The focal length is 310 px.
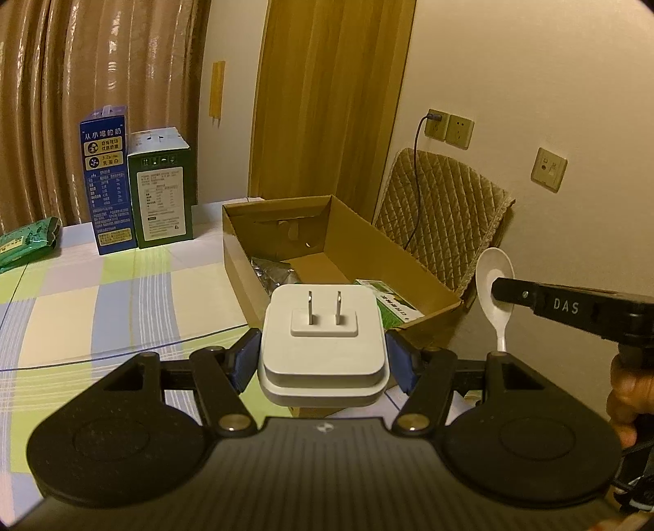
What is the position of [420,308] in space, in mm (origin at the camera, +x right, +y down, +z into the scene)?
(134, 66, 406)

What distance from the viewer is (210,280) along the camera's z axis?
0.509 meters

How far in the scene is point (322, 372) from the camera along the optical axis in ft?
0.386

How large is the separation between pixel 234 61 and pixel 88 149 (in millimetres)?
596

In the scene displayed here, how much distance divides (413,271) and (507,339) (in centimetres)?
58.0

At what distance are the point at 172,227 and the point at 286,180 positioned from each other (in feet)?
1.283

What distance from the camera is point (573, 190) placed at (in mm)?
530

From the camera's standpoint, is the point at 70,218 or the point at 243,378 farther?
the point at 70,218

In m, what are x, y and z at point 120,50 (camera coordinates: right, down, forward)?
(-0.924, -0.954, 0.892)

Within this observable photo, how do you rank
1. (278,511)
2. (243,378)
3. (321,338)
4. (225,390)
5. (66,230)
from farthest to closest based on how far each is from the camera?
1. (66,230)
2. (321,338)
3. (243,378)
4. (225,390)
5. (278,511)

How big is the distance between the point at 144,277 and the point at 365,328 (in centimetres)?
49.0

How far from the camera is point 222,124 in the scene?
94.0 cm

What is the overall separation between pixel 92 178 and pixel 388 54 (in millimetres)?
889

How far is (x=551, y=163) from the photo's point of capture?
22.12 inches

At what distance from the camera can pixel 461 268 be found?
0.766 m

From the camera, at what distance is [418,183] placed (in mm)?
868

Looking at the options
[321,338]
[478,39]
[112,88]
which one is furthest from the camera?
[112,88]

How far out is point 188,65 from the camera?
111.0cm

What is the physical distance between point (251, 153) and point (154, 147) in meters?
0.309

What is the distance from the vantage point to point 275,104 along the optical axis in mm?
717

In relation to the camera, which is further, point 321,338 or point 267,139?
point 267,139

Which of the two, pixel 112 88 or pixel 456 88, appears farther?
pixel 112 88

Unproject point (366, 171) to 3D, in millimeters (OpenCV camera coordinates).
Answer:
(143, -309, 1015)
